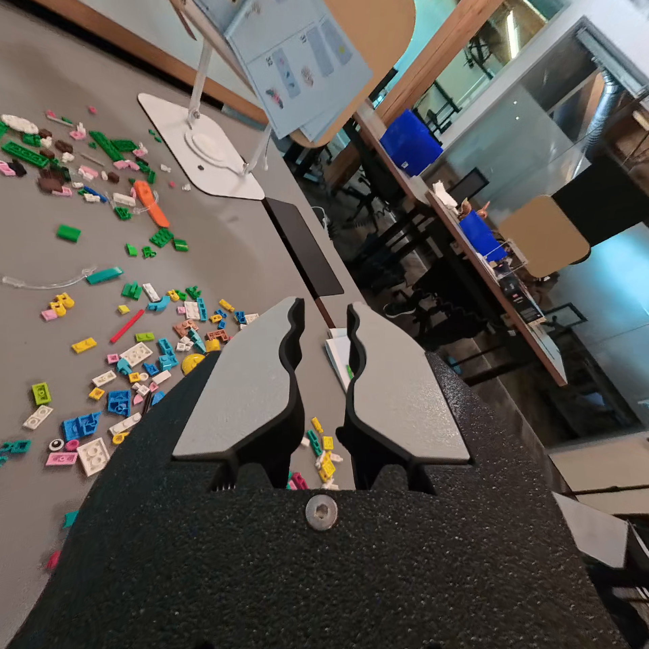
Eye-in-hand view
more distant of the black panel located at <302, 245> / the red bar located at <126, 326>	The black panel
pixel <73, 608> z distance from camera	4.0 cm
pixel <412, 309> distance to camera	225.5 cm
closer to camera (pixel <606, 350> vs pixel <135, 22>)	Pixel <135, 22>
